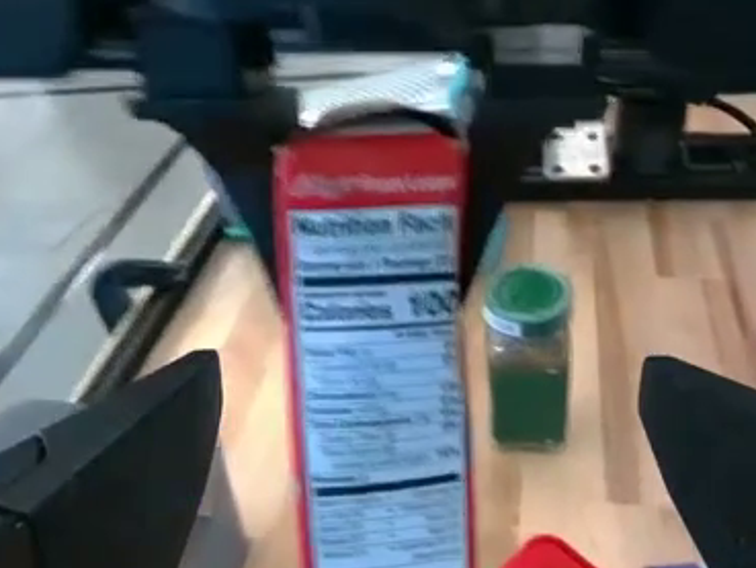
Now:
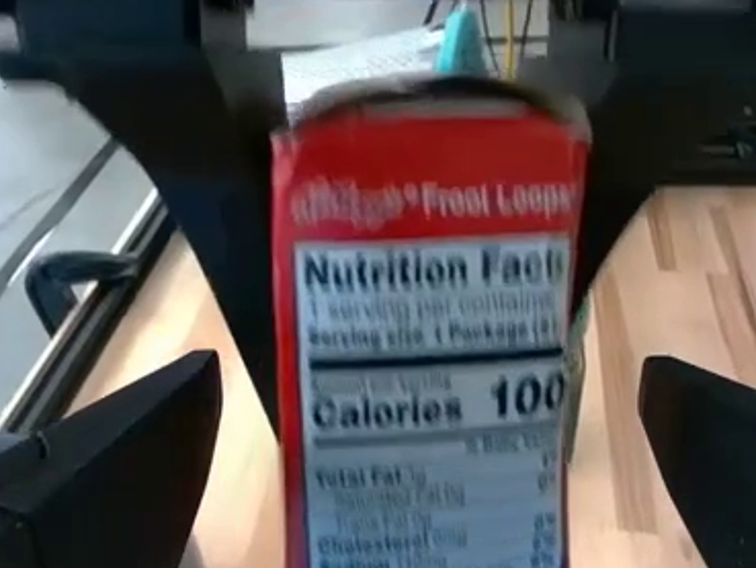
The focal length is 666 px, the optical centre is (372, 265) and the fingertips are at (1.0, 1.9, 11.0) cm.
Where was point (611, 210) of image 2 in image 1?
[496, 195]
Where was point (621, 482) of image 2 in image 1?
[611, 462]
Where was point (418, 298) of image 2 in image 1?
[363, 242]
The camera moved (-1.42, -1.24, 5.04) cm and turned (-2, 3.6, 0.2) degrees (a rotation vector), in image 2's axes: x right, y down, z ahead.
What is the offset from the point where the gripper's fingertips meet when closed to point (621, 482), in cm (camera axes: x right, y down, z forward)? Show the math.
In image 1: (611, 462)
Lens distortion: small
With the camera's turn undone = (611, 462) rotated by (2, -3.6, -0.2) degrees = (563, 433)
Disparity in x = 563 − 621 = -58 px
Pixels from centre = 563 − 372 = 191 px
Depth = (focal length × move right − pixels from centre × move ahead) ÷ disparity = (666 × (-1.42) − 191 × 5.04) ÷ (-58) = (-945.72 − 962.64) ÷ (-58) = -1908.36 ÷ (-58) = 32.9 cm
Right of the camera = (x − centre x) × depth ÷ focal length = (621 − 372) × 32.9 ÷ 666 = 12.3 cm
Down from the camera = (y − centre y) × depth ÷ focal length = (482 − 265) × 32.9 ÷ 666 = 10.7 cm
From the fingertips = (right, down, depth) − fingertips = (12.3, 10.7, 32.9) − (1.0, 1.9, 11.0) = (11.3, 8.8, 21.9) cm
Would closing now pinch that exact spot? no
